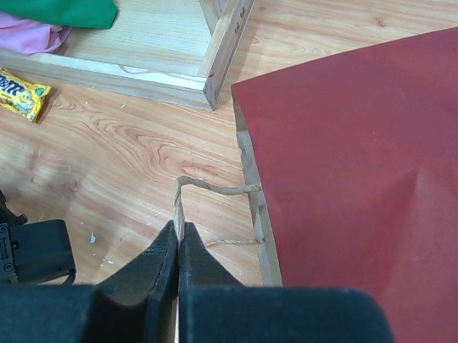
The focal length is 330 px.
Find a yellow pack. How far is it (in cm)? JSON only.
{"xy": [21, 96], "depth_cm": 51.0}
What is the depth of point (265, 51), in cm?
43.1
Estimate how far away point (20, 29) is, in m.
0.472
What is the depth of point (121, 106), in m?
0.475
